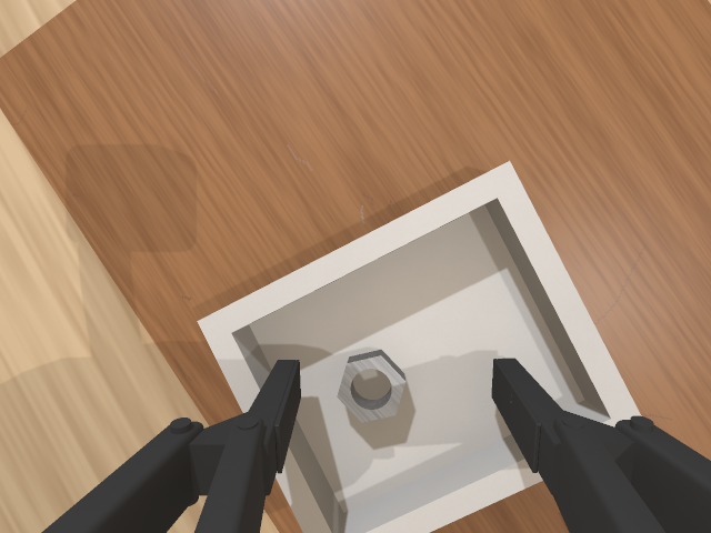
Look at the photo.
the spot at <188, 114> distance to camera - 0.163m
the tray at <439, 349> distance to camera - 0.156m
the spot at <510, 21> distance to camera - 0.155m
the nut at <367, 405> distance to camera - 0.151m
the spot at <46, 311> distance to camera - 0.168m
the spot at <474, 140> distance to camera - 0.157m
